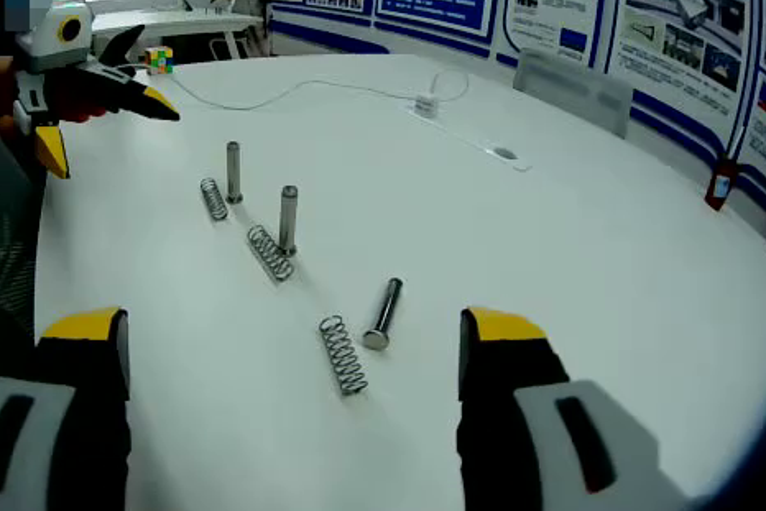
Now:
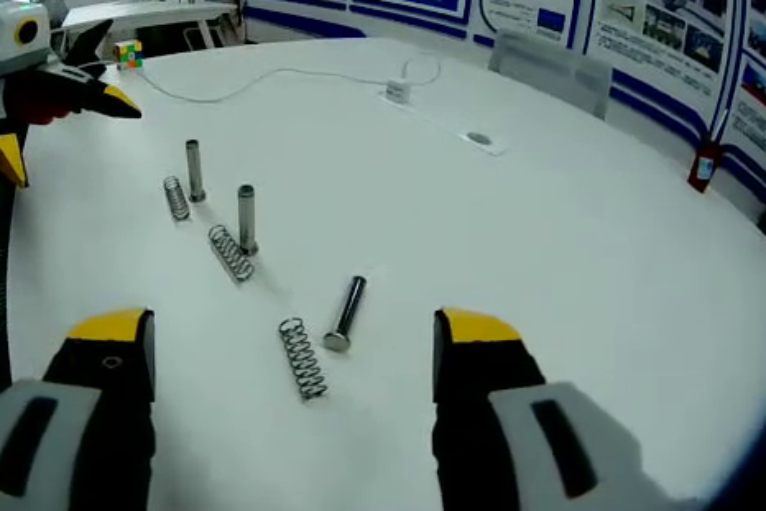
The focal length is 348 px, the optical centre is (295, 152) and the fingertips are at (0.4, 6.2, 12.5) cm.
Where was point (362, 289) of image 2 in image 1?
[399, 290]
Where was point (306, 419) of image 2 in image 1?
[345, 416]
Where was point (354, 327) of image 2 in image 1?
[392, 327]
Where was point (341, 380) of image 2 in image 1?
[379, 377]
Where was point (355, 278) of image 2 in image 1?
[392, 280]
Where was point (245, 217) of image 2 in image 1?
[287, 218]
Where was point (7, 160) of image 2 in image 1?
[48, 151]
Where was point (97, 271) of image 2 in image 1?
[132, 267]
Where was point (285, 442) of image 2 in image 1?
[323, 438]
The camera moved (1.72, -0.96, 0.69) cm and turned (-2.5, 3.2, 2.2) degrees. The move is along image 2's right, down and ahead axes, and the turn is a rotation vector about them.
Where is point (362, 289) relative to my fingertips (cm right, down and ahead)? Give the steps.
Same point in image 1: (399, 290)
Lens distortion: too large to triangulate
Depth: about 22.6 cm
Right of the camera: about 4.7 cm
Down from the camera: about 9.6 cm
Offset = (right, down, depth) - fingertips = (4.7, 9.6, 22.6) - (0.4, 6.2, 12.5) = (4.3, 3.4, 10.1) cm
Between the fingers? no
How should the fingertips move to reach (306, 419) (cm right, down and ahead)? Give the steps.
Same point in image 1: (345, 416)
Lens distortion: too large to triangulate
Depth: about 14.4 cm
Right of the camera: about 0.6 cm
Down from the camera: about 14.2 cm
Offset = (right, down, depth) - fingertips = (0.6, 14.2, 14.4) - (0.4, 6.2, 12.5) = (0.2, 8.0, 1.9) cm
Between the fingers? no
